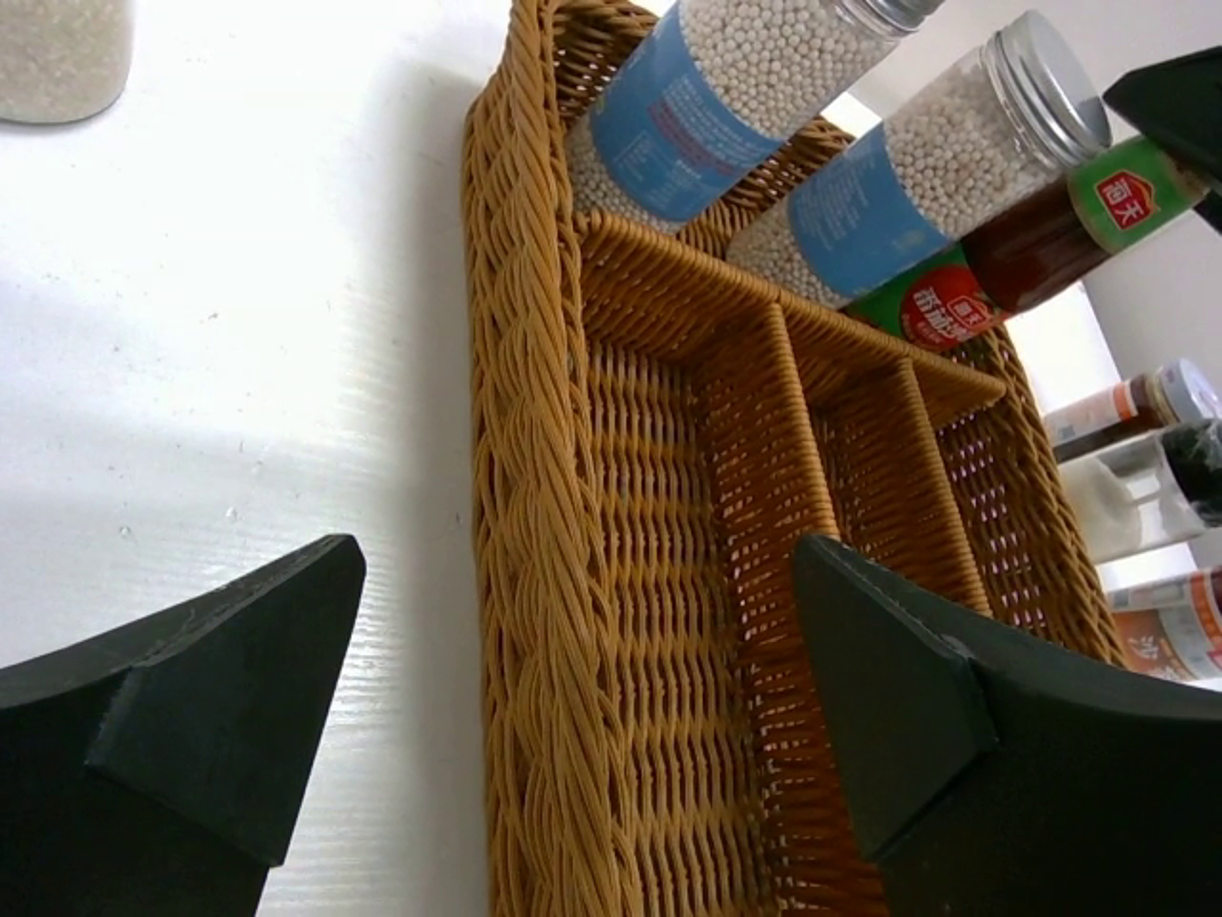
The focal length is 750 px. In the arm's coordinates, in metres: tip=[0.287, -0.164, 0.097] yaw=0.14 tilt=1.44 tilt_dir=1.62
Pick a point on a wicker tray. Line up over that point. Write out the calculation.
Wicker tray: pixel (680, 415)
Where the gripper would land: (406, 651)
Error right in the image: about 0.097 m
Error up in the image: about 0.110 m
Image right, in the arm's axes = (cos(yaw), sin(yaw)) = (cos(0.14), sin(0.14)) = (0.990, 0.140)
Image up, in the arm's axes = (-sin(yaw), cos(yaw)) = (-0.140, 0.990)
Move = error right * image right + error up * image up = 0.097 * (0.990, 0.140) + 0.110 * (-0.140, 0.990) = (0.081, 0.122) m
Target = tip + move = (0.287, -0.164) + (0.081, 0.122) = (0.368, -0.042) m
Length of the move = sqrt(0.081^2 + 0.122^2) = 0.146 m
Already lined up (within 0.02 m)? 0.146 >= 0.02, so no
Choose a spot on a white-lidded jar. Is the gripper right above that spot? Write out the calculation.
White-lidded jar: pixel (1016, 115)
Where the gripper would land: (406, 651)
Error right in the image: about 0.137 m
Error up in the image: about 0.176 m
Image right, in the arm's axes = (cos(yaw), sin(yaw)) = (cos(0.14), sin(0.14)) = (0.990, 0.140)
Image up, in the arm's axes = (-sin(yaw), cos(yaw)) = (-0.140, 0.990)
Move = error right * image right + error up * image up = 0.137 * (0.990, 0.140) + 0.176 * (-0.140, 0.990) = (0.111, 0.193) m
Target = tip + move = (0.287, -0.164) + (0.111, 0.193) = (0.398, 0.029) m
Length of the move = sqrt(0.111^2 + 0.193^2) = 0.223 m
Lined up (within 0.02 m)? 0.223 >= 0.02, so no
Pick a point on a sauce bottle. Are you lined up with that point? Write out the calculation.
Sauce bottle: pixel (1054, 237)
Where the gripper would land: (406, 651)
Error right in the image: about 0.201 m
Error up in the image: about 0.173 m
Image right, in the arm's axes = (cos(yaw), sin(yaw)) = (cos(0.14), sin(0.14)) = (0.990, 0.140)
Image up, in the arm's axes = (-sin(yaw), cos(yaw)) = (-0.140, 0.990)
Move = error right * image right + error up * image up = 0.201 * (0.990, 0.140) + 0.173 * (-0.140, 0.990) = (0.175, 0.199) m
Target = tip + move = (0.287, -0.164) + (0.175, 0.199) = (0.462, 0.035) m
Length of the move = sqrt(0.175^2 + 0.199^2) = 0.265 m
Lined up (within 0.02 m)? 0.265 >= 0.02, so no
